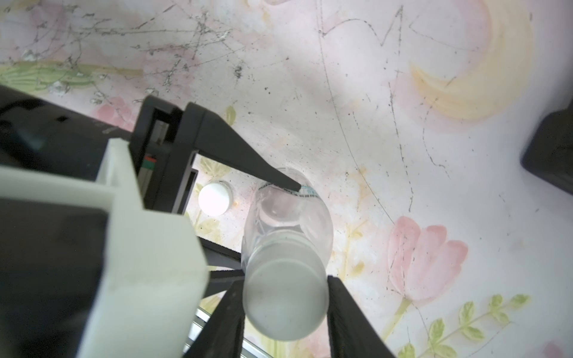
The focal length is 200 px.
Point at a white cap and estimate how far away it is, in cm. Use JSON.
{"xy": [215, 195], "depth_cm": 24.8}
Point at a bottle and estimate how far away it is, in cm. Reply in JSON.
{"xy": [289, 233], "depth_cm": 10.4}
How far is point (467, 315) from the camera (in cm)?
26.4
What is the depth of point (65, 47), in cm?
25.1
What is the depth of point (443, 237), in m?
0.259
